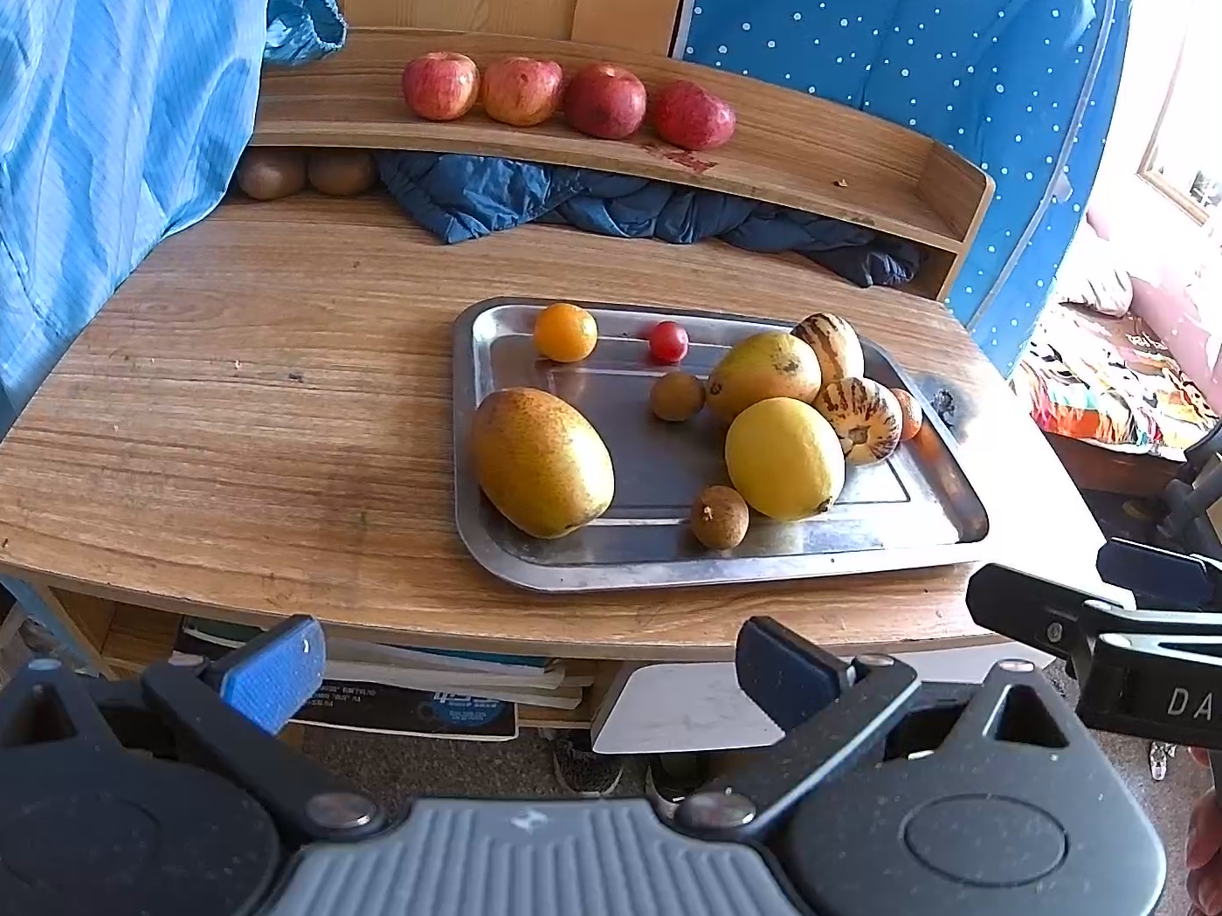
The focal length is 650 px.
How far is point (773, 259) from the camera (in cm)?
52.8
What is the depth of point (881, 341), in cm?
46.1
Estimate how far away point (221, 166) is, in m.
0.443
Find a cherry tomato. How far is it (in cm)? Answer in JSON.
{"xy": [667, 341], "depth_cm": 38.4}
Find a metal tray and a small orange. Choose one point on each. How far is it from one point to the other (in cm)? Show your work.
Metal tray: pixel (910, 512), depth: about 32.8 cm
Small orange: pixel (566, 330), depth: about 35.8 cm
Gap in the image plane: about 22.4 cm
Depth gap = 35.8 - 32.8 = 3.0 cm
Straight-line distance = sqrt(gap in the image plane^2 + depth gap^2) = sqrt(22.4^2 + 3.0^2) = 22.6 cm
